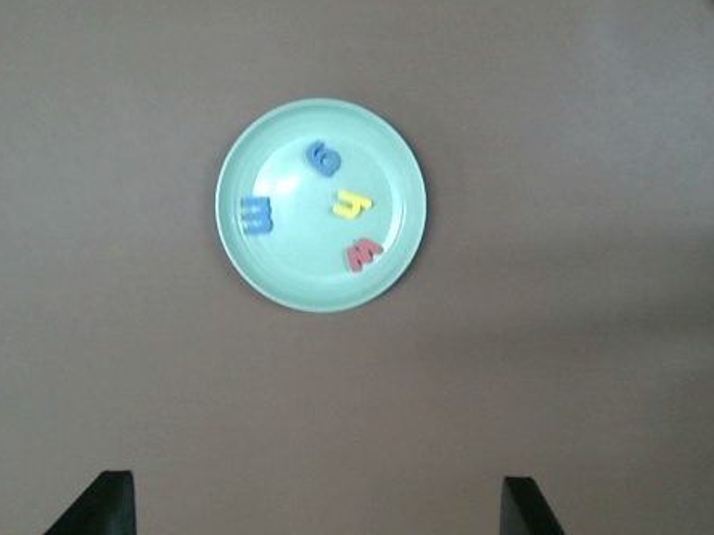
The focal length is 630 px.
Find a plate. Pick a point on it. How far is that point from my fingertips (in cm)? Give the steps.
Where the fingertips would meet: pixel (319, 507), depth ≈ 16.4 cm
Plate: pixel (319, 196), depth ≈ 60.6 cm
Forward = object depth − fingertip depth = 60.6 − 16.4 = 44.2 cm
Right of the fingertips ≈ -2.8 cm
Down from the fingertips ≈ -13.5 cm
Distance = √(forward² + right² + down²) = √(44.2² + (-2.8)² + (-13.5)²) = 46.3 cm
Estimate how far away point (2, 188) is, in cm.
61.0
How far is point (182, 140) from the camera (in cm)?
60.6
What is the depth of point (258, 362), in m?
0.632
